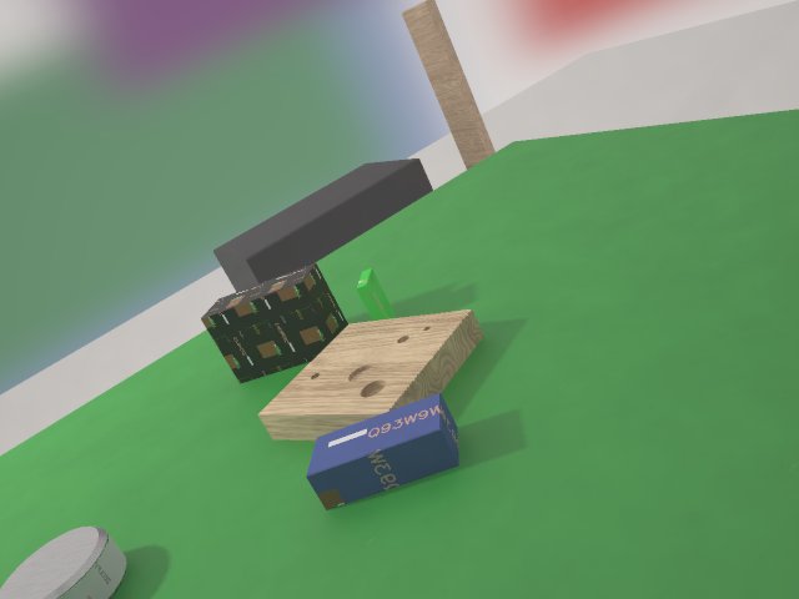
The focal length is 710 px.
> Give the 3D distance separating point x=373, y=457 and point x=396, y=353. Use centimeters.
13.9
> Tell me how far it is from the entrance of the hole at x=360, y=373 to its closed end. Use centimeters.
0.4
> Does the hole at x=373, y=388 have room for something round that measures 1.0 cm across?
Yes.
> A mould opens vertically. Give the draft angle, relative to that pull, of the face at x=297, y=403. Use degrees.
90
